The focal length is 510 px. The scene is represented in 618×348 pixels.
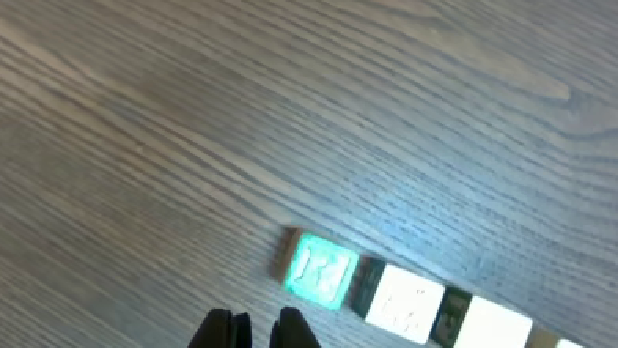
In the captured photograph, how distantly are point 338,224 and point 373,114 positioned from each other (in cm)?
6.3

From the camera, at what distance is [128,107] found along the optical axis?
27.0 centimetres

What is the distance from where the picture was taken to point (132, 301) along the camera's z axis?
264 millimetres

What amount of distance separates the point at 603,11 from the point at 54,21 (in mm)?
311

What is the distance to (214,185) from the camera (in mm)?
273

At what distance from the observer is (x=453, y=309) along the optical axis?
0.270 meters

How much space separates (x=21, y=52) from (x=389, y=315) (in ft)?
0.784

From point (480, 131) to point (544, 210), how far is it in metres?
0.054

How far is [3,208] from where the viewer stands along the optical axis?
0.258 meters

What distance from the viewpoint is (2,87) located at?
26.2 centimetres

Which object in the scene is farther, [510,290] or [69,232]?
[510,290]

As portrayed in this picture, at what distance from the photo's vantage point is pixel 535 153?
297 millimetres

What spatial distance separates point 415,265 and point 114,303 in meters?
0.162

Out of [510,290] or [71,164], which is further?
[510,290]

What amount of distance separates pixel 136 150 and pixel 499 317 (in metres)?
0.200

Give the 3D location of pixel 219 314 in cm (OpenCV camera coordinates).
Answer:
(-1.6, 2.4, 8.8)

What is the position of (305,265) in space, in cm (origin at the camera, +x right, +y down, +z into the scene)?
(-0.2, 4.3, 24.6)

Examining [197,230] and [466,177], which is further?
[466,177]

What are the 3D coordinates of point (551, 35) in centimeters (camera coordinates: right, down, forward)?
(13.5, -7.8, 30.4)

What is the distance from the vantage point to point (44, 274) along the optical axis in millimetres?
259

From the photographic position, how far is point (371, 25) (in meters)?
0.291
